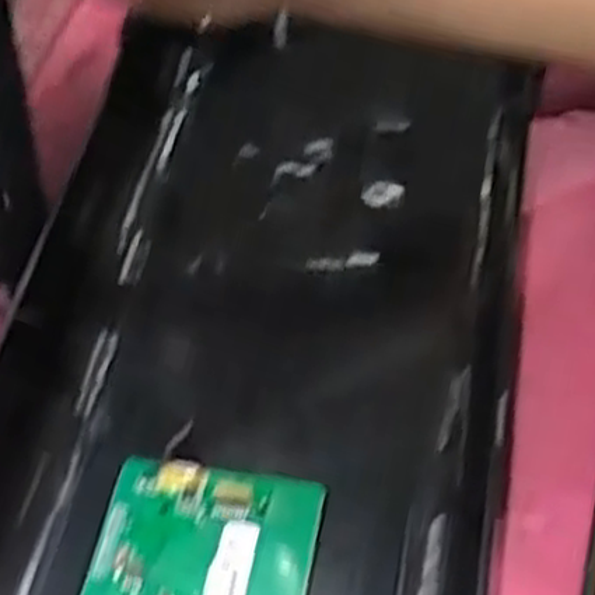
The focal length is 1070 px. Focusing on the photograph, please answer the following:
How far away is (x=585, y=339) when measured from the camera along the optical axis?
34.3 centimetres

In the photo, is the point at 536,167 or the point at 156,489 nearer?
the point at 156,489

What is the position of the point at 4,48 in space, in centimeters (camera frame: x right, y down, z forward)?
(-8.4, -7.1, 31.3)

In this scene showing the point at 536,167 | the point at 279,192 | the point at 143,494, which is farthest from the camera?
the point at 279,192

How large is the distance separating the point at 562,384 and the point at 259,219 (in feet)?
0.52

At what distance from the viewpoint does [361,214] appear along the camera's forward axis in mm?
435

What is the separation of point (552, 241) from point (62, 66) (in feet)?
0.69

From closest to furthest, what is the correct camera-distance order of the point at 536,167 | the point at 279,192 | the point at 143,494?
the point at 143,494
the point at 536,167
the point at 279,192

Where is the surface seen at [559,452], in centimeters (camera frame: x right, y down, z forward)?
(7.7, 4.6, 31.5)

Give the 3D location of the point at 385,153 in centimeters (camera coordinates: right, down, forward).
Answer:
(3.4, -5.6, 42.3)

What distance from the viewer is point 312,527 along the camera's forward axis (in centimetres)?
29.7

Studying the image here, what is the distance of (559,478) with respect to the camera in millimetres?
310

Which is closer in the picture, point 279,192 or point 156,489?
point 156,489

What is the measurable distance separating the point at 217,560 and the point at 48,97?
23.2cm

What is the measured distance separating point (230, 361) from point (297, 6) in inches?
7.06

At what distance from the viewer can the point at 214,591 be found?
284 mm

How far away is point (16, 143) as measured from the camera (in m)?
0.33

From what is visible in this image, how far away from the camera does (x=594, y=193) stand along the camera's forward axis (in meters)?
0.38

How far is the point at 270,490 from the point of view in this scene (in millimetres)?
304

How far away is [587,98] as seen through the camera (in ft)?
1.29

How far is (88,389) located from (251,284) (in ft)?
0.40
